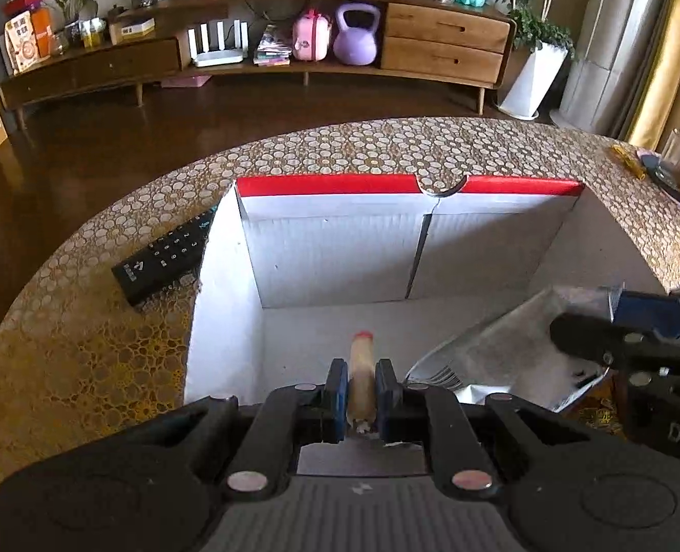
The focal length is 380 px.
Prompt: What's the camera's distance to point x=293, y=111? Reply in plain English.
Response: From the lens, point x=293, y=111 is about 137 centimeters away.

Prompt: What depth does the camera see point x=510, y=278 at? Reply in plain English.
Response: Along the camera's viewing axis, point x=510, y=278 is 26 centimeters out.

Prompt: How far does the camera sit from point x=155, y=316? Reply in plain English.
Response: From the viewpoint of this photo, point x=155, y=316 is 24 centimeters away.

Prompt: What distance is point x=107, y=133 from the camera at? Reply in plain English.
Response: From where the picture was taken, point x=107, y=133 is about 131 centimeters away.

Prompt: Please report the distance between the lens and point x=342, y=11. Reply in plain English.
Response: Point x=342, y=11 lies at roughly 120 centimeters from the camera.

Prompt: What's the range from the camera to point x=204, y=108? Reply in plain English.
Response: The depth of point x=204, y=108 is 140 centimeters.

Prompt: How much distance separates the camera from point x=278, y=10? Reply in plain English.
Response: From where the picture was taken, point x=278, y=10 is about 132 centimeters away.

